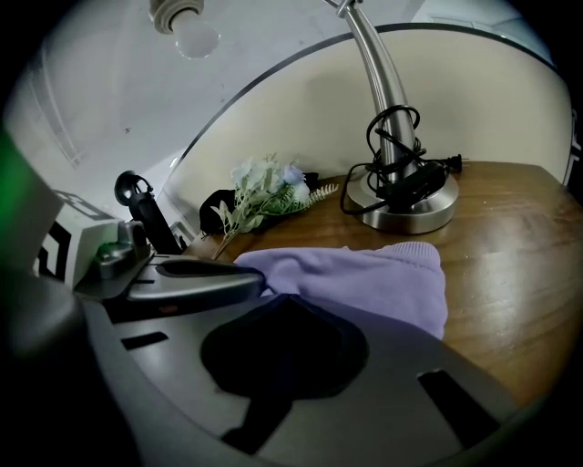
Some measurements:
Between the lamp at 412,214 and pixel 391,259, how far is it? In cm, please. A straight line from pixel 391,259 to the lamp at 412,214 would be 5.3 centimeters long.
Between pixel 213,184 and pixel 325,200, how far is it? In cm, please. A straight line from pixel 325,200 to pixel 213,184 would be 43.9 centimeters long.
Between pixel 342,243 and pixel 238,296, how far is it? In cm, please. A straight line from pixel 238,296 to pixel 342,243 would be 12.3 centimeters long.
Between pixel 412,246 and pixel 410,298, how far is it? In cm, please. A straight line from pixel 410,298 to pixel 412,246 would be 4.4 centimeters long.
